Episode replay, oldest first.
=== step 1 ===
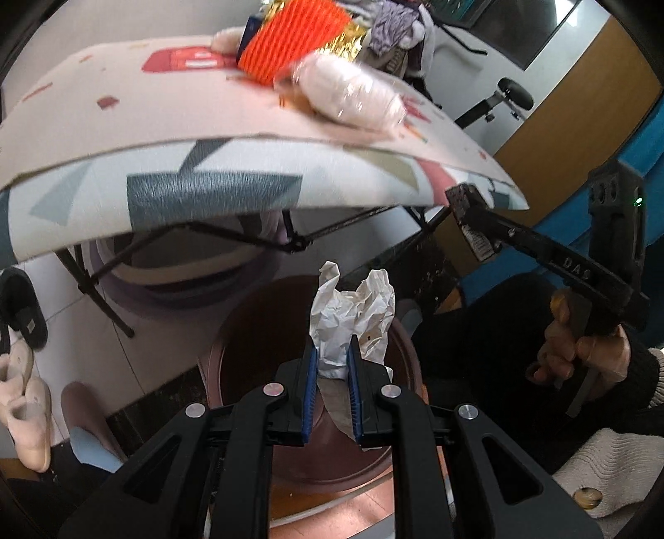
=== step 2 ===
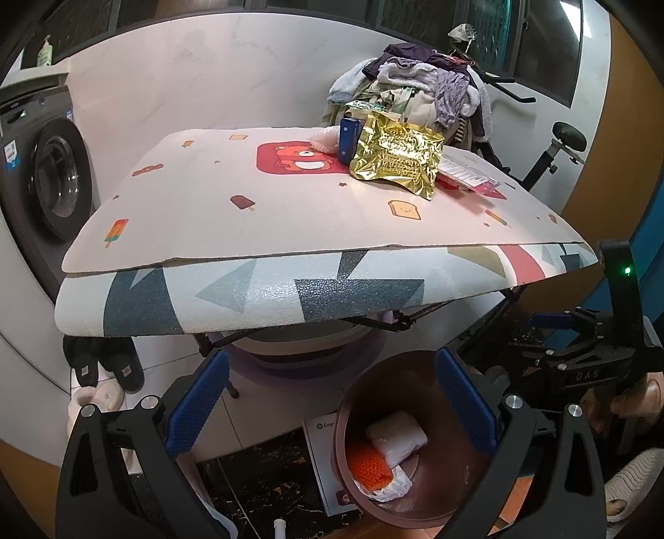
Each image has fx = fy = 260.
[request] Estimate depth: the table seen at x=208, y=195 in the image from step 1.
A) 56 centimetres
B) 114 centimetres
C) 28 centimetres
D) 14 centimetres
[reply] D)
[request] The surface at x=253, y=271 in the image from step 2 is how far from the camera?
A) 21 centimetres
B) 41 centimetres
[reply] A)
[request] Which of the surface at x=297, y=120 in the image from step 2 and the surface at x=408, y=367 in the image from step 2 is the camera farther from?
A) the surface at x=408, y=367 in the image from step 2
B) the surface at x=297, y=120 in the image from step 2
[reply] B)
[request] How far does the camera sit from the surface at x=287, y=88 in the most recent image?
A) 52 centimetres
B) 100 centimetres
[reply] B)
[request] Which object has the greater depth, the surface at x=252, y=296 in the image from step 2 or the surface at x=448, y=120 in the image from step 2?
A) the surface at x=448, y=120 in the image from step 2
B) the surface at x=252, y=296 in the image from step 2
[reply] A)
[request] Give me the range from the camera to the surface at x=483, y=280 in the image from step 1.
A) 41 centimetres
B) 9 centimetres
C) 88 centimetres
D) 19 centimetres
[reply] C)
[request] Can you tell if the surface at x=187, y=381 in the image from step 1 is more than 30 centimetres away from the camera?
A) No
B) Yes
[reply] B)
